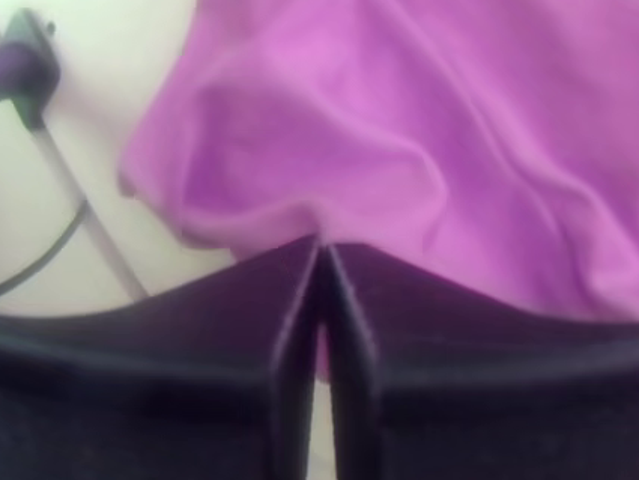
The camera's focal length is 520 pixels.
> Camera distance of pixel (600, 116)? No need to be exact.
0.11 metres
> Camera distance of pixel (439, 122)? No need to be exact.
0.13 metres
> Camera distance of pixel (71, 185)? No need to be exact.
0.24 metres
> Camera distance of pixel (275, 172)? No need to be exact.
0.14 metres
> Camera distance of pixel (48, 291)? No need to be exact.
0.31 metres
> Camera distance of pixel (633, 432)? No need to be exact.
0.04 metres
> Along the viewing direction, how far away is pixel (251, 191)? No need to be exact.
0.15 metres
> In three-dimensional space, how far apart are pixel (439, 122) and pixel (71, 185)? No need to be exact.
0.19 metres
